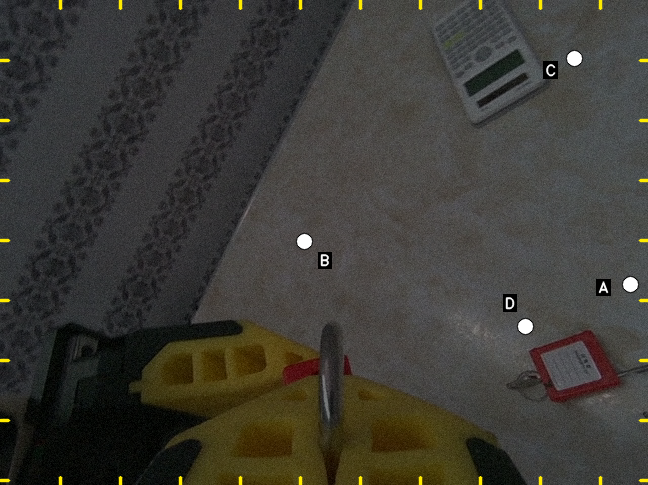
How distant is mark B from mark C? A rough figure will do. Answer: Around 36 cm.
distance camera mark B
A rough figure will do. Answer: Around 54 cm.
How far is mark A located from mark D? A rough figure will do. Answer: Around 8 cm.
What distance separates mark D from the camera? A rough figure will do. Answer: Around 33 cm.
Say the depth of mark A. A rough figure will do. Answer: Around 29 cm.
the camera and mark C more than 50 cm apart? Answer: No.
